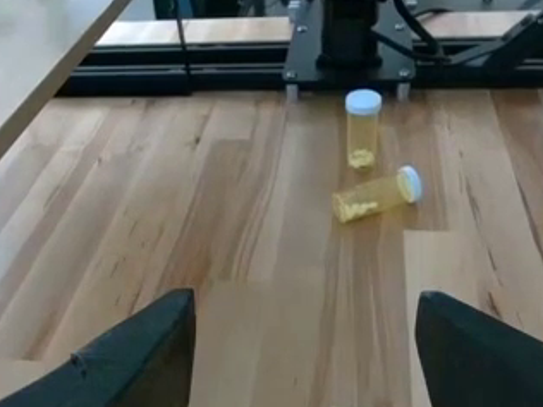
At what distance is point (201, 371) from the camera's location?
0.316 meters

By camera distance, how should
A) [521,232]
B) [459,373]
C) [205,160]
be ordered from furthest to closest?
[205,160]
[521,232]
[459,373]

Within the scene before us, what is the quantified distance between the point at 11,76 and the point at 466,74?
1.286 ft

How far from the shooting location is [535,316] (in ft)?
1.070

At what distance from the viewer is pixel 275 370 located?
31.3 cm

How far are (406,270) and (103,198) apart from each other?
0.800 feet

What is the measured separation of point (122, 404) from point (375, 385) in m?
0.260

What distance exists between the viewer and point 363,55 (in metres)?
0.530

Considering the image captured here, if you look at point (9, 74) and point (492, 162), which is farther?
point (492, 162)

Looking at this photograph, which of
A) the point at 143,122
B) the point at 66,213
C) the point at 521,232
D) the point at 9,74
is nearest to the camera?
the point at 9,74

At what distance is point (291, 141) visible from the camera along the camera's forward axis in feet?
1.597

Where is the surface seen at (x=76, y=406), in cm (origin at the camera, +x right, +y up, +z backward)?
(-2.2, -2.2, -6.0)

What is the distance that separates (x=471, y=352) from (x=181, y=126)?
46.2cm

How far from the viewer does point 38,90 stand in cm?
29.6

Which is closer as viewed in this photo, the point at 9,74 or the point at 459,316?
the point at 459,316

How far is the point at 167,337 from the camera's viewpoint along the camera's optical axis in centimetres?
8.1

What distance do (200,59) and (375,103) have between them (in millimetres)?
249

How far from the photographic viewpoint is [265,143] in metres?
0.488

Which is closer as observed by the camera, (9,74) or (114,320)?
(9,74)

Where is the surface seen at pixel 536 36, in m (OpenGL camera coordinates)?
(0.232, 0.146, -0.491)

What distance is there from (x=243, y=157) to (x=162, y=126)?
9.9 centimetres

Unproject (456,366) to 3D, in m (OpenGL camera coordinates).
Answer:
(0.030, -0.026, -0.089)

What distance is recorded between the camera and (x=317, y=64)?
0.544m
